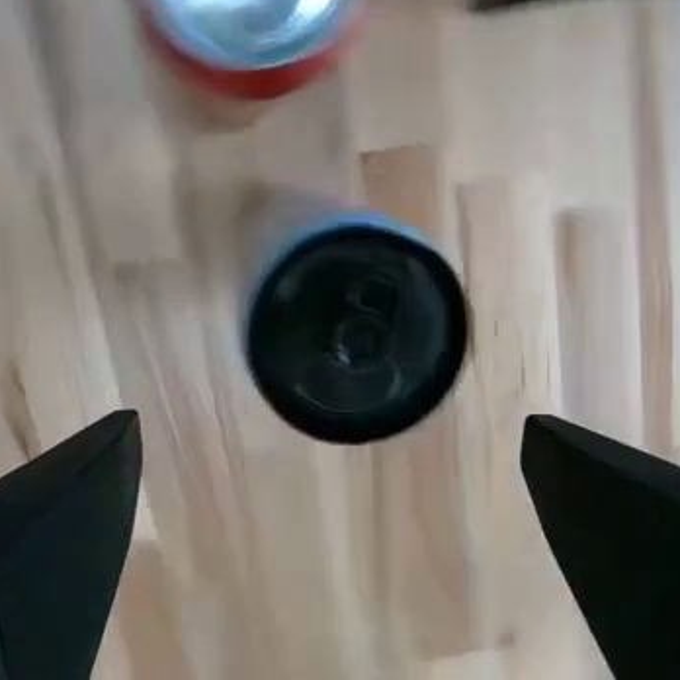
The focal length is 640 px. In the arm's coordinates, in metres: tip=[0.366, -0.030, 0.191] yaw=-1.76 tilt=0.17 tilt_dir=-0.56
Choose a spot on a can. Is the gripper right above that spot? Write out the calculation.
Can: at (356, 329)
Going straight down, the gripper lands at: (321, 370)
Error right in the image ≈ 0.008 m
Error up in the image ≈ 0.010 m
Image right, in the arm's axes = (cos(yaw), sin(yaw)) = (cos(-1.76), sin(-1.76)) = (-0.188, -0.982)
Image up, in the arm's axes = (-sin(yaw), cos(yaw)) = (0.982, -0.188)
Move = error right · image right + error up · image up = 0.008 · (-0.188, -0.982) + 0.010 · (0.982, -0.188) = (0.008, -0.010) m
New position = tip + move = (0.366, -0.030) + (0.008, -0.010) = (0.374, -0.040) m
Length of the move = √(0.008² + (-0.010)²) = 0.013 m
Lined up (within 0.02 m)? 0.013 < 0.02, so yes
